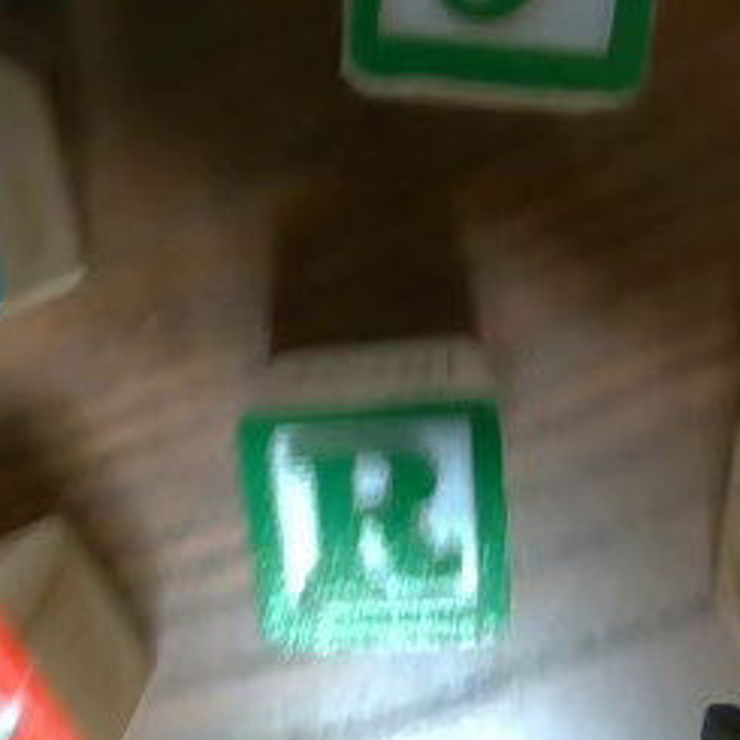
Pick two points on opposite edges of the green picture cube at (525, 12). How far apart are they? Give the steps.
Real size ≈ 3.0 cm
Endpoints: (348, 12), (653, 12)
Size in pixels = 653 - 348 = 305 px
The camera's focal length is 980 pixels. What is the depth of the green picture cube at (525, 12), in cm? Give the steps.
Depth = focal length * real size / size in pixels = 980 * 3.0 / 305 = 9.6 cm
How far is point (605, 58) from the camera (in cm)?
9.6
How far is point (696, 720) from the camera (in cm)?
15.2
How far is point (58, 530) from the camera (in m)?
0.145
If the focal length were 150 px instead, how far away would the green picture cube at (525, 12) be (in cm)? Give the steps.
Depth = focal length * real size / size in pixels = 150 * 3.0 / 305 = 1.5 cm
